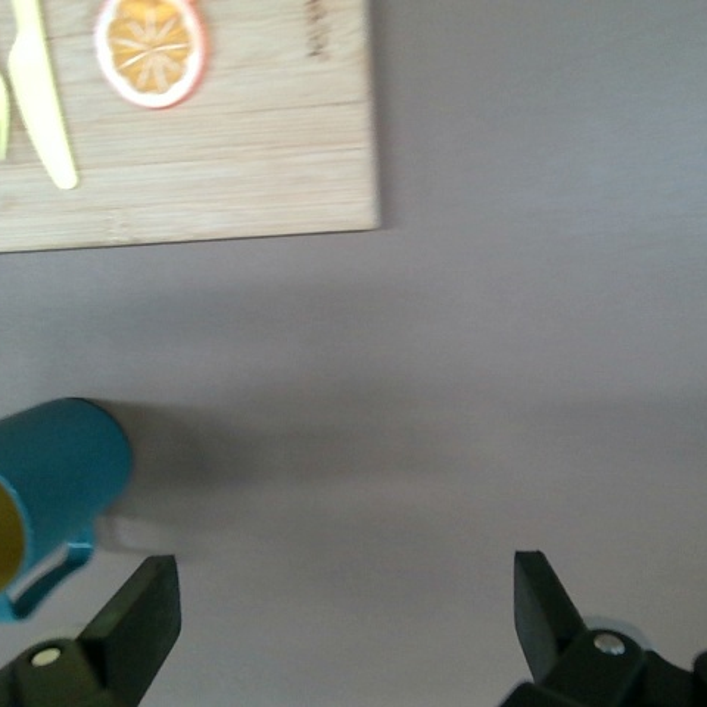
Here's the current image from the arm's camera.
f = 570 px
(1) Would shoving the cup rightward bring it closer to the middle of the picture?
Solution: Yes
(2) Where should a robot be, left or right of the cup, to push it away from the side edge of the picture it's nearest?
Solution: Left
